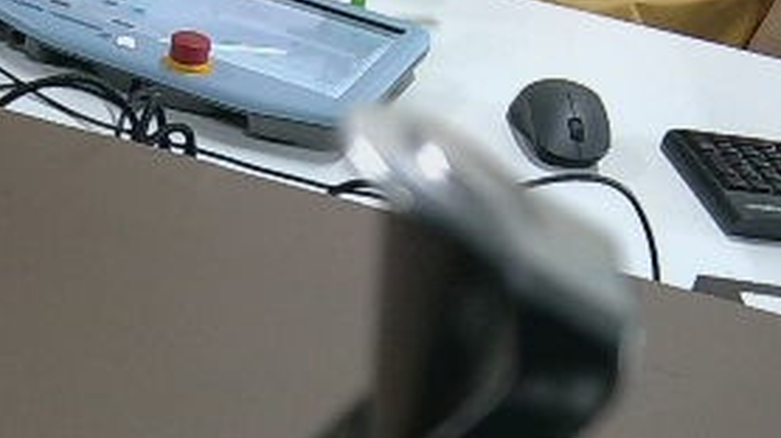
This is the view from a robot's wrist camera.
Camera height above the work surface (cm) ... 30
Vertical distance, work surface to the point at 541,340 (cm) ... 23
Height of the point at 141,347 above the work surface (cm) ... 0
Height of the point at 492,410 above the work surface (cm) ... 22
